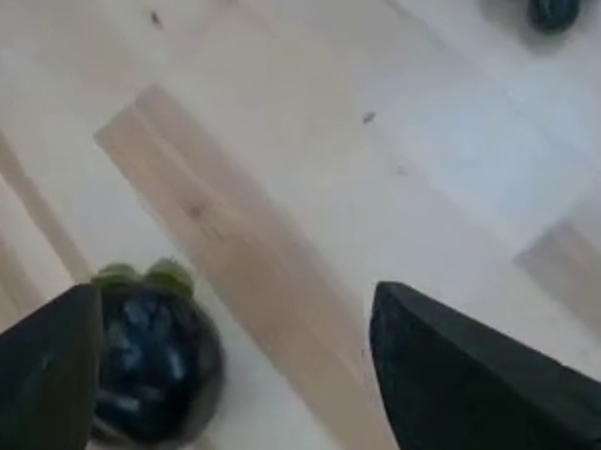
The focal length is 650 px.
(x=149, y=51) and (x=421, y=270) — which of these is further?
(x=149, y=51)

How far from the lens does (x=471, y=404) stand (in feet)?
0.264

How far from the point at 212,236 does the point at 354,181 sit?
6.0 centimetres

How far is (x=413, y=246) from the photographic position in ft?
0.836

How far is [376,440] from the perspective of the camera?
0.242m

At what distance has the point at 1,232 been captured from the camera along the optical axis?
0.279 metres

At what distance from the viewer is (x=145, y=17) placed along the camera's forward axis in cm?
29.1

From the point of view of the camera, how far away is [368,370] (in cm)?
24.7

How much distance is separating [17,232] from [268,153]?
11.8 cm

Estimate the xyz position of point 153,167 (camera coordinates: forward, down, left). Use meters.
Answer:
(0.275, -0.025, 0.063)

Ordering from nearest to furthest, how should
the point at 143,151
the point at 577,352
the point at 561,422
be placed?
the point at 561,422, the point at 577,352, the point at 143,151

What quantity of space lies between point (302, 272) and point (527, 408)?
0.188m

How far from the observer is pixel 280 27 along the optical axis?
28.1cm

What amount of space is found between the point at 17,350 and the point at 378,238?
193 millimetres

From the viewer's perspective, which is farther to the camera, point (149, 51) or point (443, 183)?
point (149, 51)

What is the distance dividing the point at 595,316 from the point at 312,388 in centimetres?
9.9

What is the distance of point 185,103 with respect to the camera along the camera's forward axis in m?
0.279

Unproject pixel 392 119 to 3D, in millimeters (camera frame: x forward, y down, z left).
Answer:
(265, -42, -35)

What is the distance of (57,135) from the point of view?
0.934 ft

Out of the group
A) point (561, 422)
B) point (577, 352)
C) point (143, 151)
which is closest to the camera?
point (561, 422)

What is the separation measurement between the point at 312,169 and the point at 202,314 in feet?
0.251

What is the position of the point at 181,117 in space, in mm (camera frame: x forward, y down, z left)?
(278, -47, 52)

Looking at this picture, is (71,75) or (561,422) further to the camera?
(71,75)
